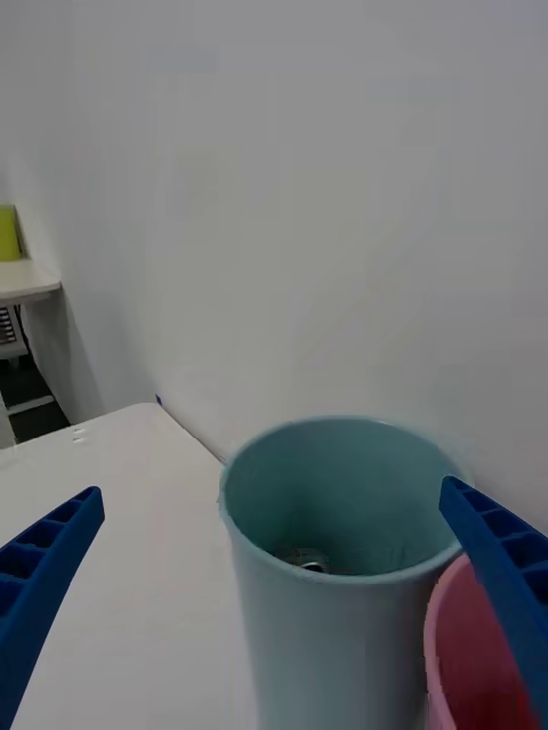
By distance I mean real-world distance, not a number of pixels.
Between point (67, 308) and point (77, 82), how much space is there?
0.81 metres

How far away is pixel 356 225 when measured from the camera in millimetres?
348

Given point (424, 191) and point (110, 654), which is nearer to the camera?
point (424, 191)

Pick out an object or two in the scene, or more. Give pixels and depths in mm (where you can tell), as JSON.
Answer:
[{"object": "light blue bin", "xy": [331, 639], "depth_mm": 248}, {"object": "pink bin", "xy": [468, 667], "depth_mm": 242}, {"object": "aluminum can", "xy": [306, 560]}]

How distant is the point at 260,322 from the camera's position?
0.50m

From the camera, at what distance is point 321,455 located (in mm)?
375

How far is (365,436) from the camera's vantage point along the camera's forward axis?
365mm

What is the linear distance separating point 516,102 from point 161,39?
0.45m

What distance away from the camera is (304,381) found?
464 millimetres

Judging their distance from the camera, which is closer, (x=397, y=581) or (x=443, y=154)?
(x=397, y=581)

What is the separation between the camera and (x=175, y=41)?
489 millimetres

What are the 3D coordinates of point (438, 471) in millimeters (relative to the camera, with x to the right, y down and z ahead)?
(122, 75, 323)

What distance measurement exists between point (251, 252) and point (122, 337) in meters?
0.60

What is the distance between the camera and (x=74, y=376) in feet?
5.77

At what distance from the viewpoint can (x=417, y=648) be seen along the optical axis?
0.25 metres

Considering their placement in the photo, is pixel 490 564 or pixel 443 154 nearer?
pixel 490 564

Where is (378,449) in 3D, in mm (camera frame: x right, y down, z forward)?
(88, 66, 363)

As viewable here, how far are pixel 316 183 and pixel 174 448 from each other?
0.50m
